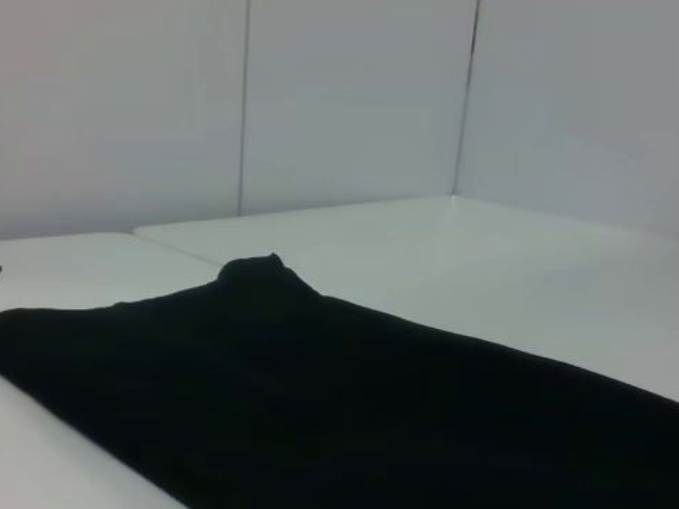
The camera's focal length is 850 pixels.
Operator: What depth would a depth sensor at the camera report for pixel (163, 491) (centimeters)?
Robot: 38 centimetres
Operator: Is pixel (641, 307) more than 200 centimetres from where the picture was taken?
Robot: no
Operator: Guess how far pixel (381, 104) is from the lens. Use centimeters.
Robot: 121 centimetres
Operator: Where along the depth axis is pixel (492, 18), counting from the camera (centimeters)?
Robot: 126 centimetres
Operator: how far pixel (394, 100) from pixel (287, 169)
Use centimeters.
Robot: 20 centimetres
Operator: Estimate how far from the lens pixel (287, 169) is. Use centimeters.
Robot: 113 centimetres
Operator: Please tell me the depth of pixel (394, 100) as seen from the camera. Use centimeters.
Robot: 122 centimetres
